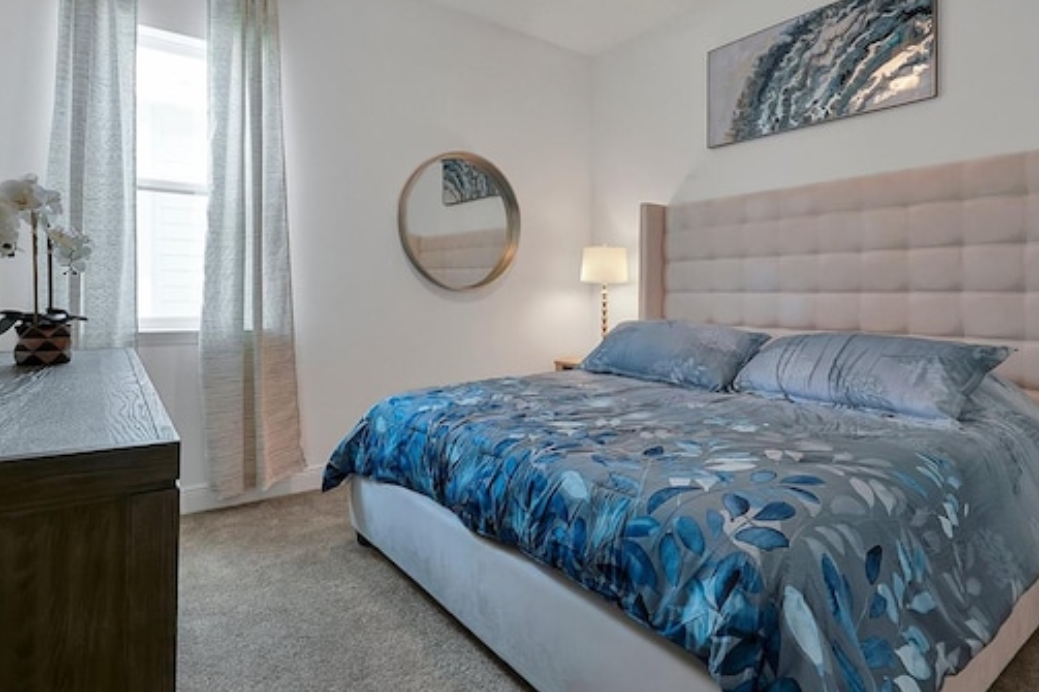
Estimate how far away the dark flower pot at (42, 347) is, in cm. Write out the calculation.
Opposite edges: (15, 344), (72, 344)
Actual size ≈ 15.9 cm
Size in the image = 72 - 15 = 57 px
Focal length ≈ 600 px
Depth = focal length × actual size / size in the image = 600 × 15.9 / 57 = 167.4 cm
